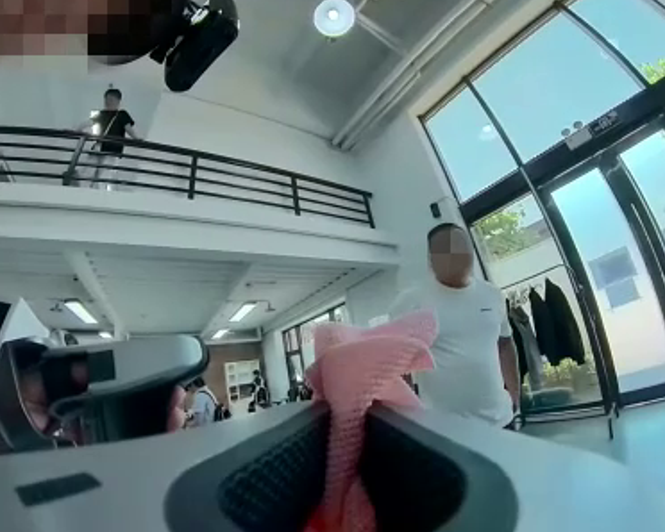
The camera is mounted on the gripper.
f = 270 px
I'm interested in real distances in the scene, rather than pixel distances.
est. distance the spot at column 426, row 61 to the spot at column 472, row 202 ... 2.06 meters
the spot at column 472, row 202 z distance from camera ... 3.05 meters
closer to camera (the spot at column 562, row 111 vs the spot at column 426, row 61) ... the spot at column 562, row 111
